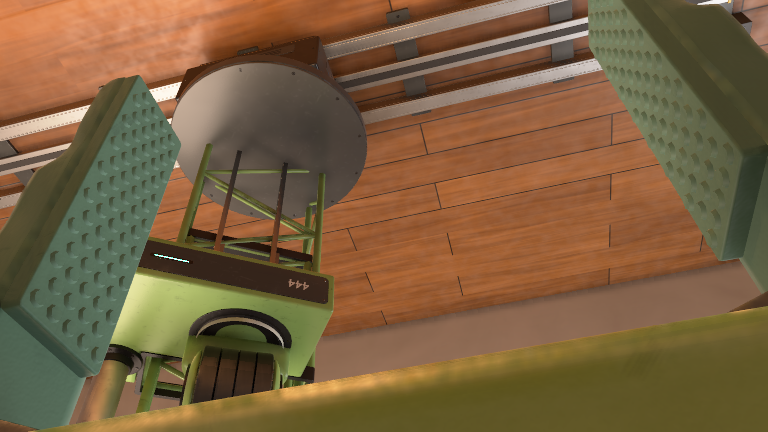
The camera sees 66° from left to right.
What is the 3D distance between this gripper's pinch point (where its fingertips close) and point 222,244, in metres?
1.188

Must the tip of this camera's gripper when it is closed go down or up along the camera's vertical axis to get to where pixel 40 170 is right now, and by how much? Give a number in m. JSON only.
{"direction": "down", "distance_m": 0.028}

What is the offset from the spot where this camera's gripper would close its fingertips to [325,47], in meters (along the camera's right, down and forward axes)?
(-0.149, -0.407, 1.417)

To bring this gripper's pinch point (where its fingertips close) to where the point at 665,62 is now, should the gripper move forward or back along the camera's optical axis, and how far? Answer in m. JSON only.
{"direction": "back", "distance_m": 0.046}

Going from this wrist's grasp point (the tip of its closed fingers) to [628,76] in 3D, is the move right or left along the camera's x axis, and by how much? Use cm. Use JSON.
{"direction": "right", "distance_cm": 5.2}

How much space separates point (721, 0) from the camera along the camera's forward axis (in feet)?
4.997

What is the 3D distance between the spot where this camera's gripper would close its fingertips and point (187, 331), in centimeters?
94.1

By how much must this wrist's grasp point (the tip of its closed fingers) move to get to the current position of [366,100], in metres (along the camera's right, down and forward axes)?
(-0.046, -0.298, 1.576)

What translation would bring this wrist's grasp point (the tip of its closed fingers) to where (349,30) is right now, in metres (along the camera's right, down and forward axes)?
(-0.087, -0.455, 1.428)

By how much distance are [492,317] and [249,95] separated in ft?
4.576

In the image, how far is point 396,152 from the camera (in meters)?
1.849

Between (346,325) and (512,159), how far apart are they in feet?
3.333

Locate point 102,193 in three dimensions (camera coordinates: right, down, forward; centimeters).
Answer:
(-5.6, -0.4, 11.7)

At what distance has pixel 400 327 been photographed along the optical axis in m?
2.426

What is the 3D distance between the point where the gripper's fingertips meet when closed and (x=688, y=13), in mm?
70

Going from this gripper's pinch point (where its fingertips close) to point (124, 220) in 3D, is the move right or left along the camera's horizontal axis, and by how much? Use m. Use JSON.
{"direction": "left", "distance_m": 0.049}

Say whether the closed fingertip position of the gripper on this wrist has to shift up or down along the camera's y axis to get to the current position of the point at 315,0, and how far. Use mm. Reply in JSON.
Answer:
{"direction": "up", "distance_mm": 513}

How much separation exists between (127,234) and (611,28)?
10.8 centimetres

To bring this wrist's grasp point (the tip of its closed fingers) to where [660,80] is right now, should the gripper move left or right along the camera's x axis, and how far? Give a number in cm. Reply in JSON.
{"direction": "right", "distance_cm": 5.0}

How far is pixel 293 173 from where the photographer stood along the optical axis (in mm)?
1560
